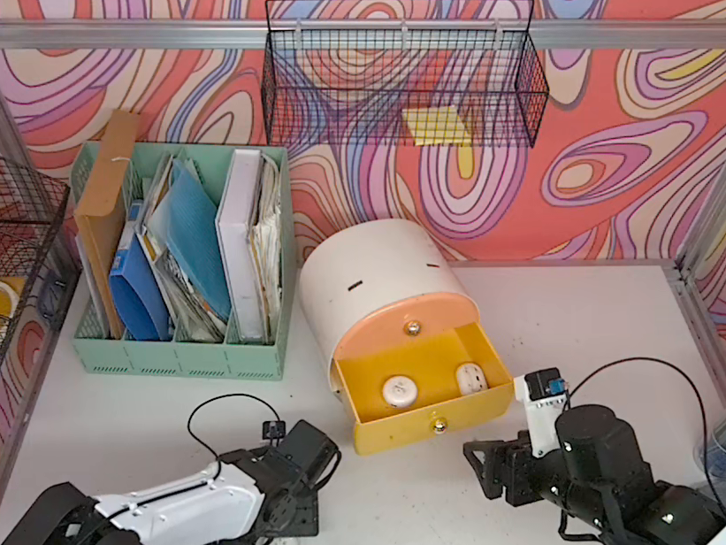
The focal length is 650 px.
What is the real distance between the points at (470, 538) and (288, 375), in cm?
38.2
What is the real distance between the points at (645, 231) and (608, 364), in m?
0.636
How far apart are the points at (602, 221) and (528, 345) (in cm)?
28.7
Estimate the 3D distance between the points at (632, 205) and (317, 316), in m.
0.635
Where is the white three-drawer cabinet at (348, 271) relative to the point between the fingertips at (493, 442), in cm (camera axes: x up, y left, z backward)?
22.4, 18.1, -11.7
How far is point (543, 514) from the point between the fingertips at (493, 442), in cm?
12.3
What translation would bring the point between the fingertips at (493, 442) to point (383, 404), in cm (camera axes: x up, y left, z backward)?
3.5, 13.3, -10.4
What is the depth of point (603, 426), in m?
0.600
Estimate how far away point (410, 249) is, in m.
0.925
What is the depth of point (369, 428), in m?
0.812
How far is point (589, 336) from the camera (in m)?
1.127
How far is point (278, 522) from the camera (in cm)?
68.2
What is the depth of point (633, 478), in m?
0.599
